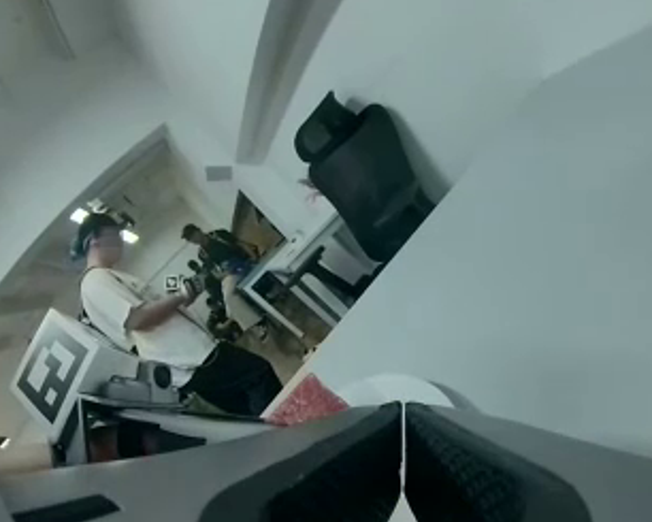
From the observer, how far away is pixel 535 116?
0.453 metres

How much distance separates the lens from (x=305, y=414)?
0.197 m

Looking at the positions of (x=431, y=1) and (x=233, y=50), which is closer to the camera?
(x=431, y=1)

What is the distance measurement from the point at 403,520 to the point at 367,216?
123.5cm

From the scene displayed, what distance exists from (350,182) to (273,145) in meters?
0.949

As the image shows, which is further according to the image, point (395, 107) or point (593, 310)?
point (395, 107)

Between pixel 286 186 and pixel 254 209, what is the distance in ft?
3.567

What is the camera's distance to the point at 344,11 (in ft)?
2.923

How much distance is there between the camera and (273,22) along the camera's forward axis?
101.1 cm

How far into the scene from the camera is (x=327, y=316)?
2.346m

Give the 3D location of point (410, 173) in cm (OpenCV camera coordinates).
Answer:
(29.7, -32.0, 111.4)

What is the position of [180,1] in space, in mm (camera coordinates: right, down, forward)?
(-740, -1171, 1249)

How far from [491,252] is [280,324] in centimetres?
322.2

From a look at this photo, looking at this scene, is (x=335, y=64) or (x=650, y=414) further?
(x=335, y=64)

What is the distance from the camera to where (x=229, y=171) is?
100.60 inches

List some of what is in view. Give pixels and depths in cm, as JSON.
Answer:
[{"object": "meat", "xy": [305, 401], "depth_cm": 20.0}]

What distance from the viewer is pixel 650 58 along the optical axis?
0.840ft

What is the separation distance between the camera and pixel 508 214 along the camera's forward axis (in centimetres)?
29.5
